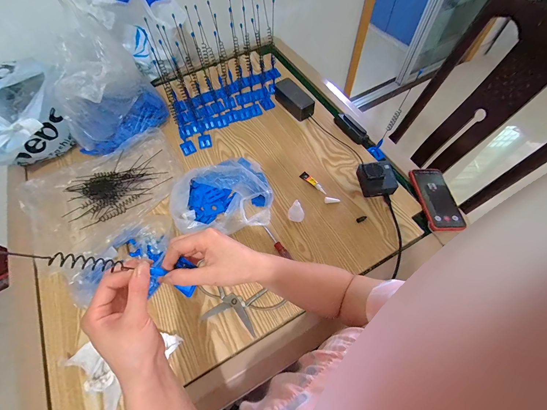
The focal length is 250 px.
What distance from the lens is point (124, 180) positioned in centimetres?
63.6

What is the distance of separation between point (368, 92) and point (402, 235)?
204.9 cm

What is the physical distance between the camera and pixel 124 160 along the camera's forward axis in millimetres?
674

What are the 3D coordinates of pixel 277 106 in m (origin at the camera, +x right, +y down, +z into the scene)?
(0.012, -0.292, 0.756)

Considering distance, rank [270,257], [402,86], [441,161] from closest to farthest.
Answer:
[270,257], [441,161], [402,86]

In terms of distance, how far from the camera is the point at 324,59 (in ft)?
4.786

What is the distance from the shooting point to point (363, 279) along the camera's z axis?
0.557 m

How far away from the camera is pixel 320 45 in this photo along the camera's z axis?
1.404 meters

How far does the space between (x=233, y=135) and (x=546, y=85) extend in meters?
0.895

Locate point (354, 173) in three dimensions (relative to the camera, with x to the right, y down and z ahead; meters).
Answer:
(0.203, -0.079, 0.637)

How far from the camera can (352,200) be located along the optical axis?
0.599 meters

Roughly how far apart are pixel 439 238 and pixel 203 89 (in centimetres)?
72.0

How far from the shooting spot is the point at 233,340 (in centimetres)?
46.7

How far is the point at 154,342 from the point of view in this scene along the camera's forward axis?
262 millimetres

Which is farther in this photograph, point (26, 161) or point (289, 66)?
point (289, 66)

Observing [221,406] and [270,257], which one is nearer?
[270,257]

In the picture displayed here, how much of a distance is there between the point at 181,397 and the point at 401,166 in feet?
2.140

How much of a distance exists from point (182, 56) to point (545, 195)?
1.112 m

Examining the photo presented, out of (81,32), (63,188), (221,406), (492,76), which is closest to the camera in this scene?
(221,406)

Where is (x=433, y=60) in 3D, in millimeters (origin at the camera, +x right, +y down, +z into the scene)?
(1257, -1130, 1986)

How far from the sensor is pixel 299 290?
0.372 m

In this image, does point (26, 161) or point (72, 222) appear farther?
point (26, 161)

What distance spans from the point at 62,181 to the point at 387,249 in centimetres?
80.4
